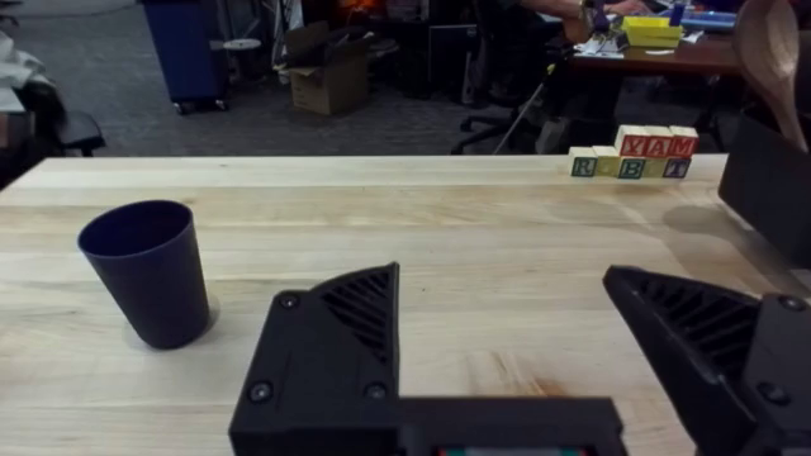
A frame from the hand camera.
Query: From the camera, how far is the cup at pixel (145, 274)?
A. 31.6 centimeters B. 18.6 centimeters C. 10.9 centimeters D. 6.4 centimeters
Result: A
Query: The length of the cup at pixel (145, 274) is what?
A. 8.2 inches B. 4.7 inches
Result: B
